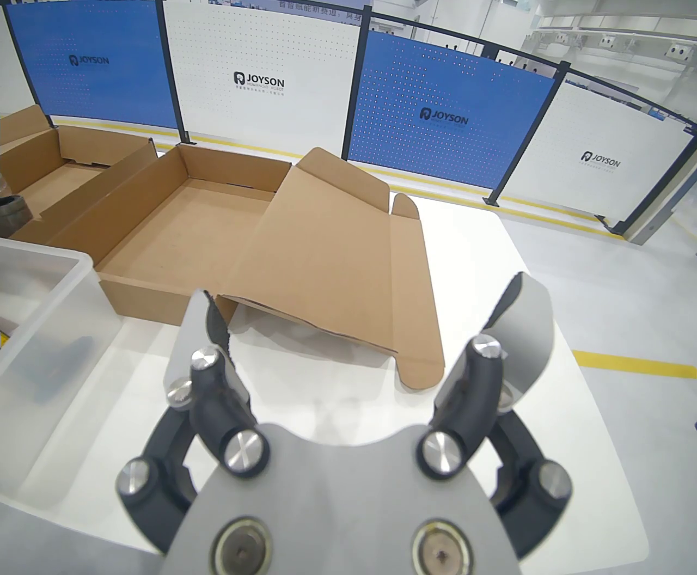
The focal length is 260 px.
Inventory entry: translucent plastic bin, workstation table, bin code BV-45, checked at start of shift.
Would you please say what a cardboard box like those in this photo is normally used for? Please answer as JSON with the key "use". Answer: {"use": "packing, storing or shipping items"}
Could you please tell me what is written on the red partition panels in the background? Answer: The panels are blue and white rather than red, and they read "JOYSON".
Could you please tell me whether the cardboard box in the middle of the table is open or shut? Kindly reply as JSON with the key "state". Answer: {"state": "open"}
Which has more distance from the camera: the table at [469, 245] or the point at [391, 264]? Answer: the table at [469, 245]
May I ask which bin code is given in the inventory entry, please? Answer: BV-45
